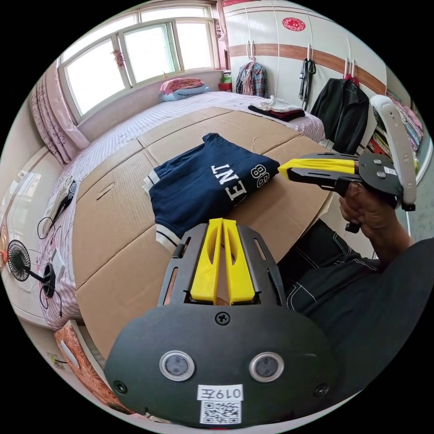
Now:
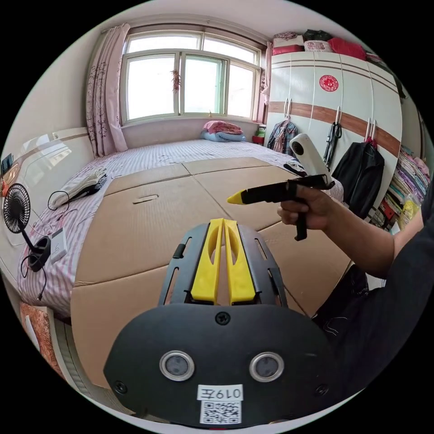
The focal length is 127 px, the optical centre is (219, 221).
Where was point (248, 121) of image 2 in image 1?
[210, 70]
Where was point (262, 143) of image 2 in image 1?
[230, 89]
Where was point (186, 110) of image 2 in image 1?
[137, 81]
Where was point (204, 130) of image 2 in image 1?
[161, 93]
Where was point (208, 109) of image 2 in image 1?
[161, 71]
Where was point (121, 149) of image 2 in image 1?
[84, 146]
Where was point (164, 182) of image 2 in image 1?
[117, 168]
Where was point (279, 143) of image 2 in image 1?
[248, 86]
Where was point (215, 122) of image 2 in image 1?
[171, 81]
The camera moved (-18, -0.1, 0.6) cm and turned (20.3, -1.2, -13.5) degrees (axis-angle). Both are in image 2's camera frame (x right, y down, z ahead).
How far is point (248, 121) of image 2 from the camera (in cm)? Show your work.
Same point in image 1: (210, 70)
Lens distortion: too large to triangulate
Estimated depth ≈ 230.0 cm
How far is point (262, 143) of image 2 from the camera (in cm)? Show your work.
Same point in image 1: (230, 89)
Lens distortion: too large to triangulate
Estimated depth ≈ 247.9 cm
